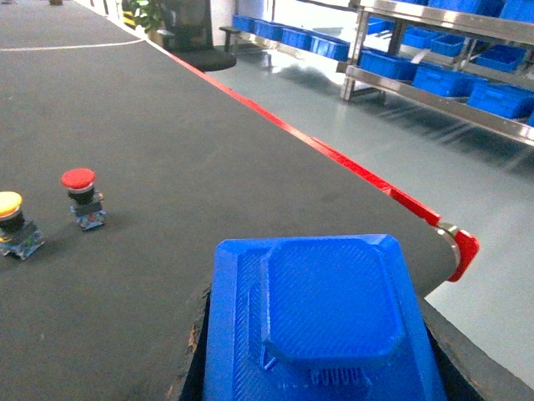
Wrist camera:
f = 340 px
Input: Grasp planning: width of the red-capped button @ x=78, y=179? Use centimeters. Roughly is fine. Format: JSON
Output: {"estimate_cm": 4}
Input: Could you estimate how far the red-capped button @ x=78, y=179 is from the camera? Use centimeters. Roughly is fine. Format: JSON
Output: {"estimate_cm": 42}
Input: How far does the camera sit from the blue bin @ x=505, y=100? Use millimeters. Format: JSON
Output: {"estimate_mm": 2316}
